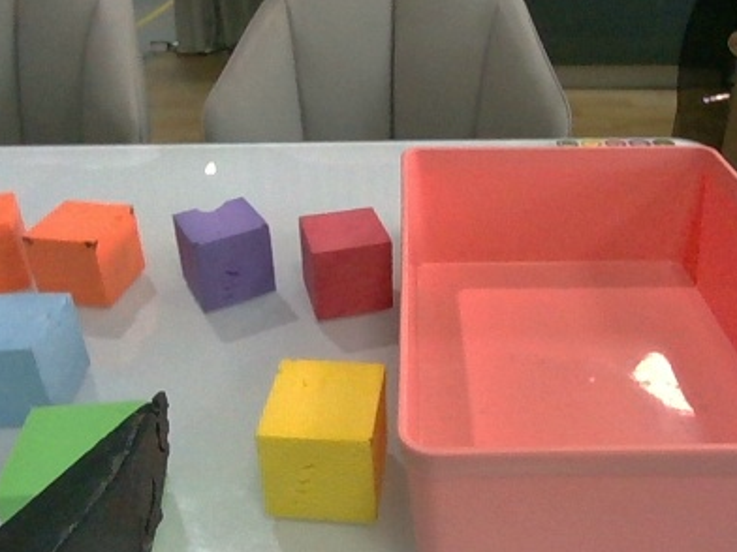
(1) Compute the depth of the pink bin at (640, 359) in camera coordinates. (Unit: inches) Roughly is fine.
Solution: 20 inches
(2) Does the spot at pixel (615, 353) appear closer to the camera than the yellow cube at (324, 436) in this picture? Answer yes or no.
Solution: No
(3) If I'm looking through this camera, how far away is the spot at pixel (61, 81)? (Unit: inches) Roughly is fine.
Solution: 41 inches
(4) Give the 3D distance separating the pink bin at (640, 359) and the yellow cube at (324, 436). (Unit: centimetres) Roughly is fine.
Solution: 25 centimetres
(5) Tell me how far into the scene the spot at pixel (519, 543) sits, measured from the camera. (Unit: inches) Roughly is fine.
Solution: 14 inches
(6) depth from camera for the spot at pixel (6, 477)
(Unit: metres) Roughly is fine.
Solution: 0.36 metres
